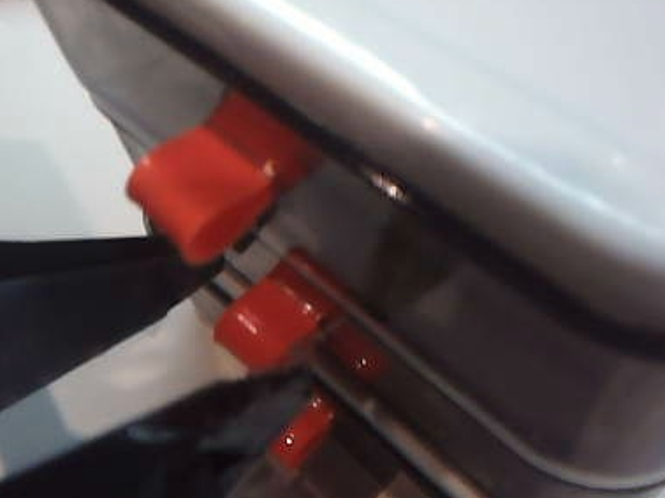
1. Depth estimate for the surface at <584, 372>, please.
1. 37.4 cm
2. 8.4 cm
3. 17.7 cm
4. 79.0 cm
2
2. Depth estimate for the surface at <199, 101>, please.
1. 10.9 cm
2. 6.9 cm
1
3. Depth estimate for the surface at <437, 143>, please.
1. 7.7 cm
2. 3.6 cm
1
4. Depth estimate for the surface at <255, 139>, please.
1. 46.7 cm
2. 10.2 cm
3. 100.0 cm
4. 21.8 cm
2
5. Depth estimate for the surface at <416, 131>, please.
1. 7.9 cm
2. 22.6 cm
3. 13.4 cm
1
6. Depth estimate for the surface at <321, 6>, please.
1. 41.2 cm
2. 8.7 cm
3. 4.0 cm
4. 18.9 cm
2
